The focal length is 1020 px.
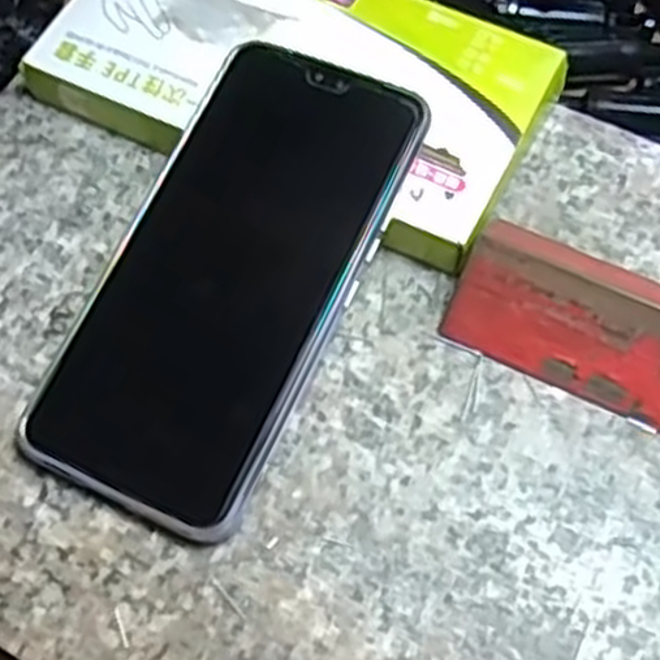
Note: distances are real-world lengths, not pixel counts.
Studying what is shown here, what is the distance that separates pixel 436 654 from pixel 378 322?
10.6 cm

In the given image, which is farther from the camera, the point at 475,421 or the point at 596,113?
the point at 596,113

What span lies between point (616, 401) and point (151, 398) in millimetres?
144

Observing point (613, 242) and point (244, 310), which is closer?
point (244, 310)

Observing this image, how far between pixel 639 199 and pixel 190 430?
177 mm

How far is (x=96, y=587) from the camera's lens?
29.9 centimetres

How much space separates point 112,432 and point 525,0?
0.239m

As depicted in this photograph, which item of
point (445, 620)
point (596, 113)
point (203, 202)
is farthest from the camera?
point (596, 113)

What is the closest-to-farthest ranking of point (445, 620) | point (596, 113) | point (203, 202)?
point (445, 620)
point (203, 202)
point (596, 113)

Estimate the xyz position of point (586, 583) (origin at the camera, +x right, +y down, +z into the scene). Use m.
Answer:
(0.074, 0.073, 0.298)

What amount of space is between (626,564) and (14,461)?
0.186 m

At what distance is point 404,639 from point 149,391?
10.5cm

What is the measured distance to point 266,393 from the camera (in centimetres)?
30.4

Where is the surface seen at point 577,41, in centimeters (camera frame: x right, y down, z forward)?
(9.9, -11.5, 40.6)

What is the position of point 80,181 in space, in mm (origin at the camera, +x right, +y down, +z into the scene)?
(-91, -54, 367)

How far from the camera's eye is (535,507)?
30.9cm

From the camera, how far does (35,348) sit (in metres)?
0.336

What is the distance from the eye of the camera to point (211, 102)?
1.136 feet

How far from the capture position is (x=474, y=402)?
324mm

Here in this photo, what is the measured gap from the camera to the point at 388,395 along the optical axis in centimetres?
32.7

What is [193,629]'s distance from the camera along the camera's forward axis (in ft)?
0.963

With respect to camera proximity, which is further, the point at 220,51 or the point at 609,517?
the point at 220,51

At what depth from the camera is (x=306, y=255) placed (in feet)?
1.044
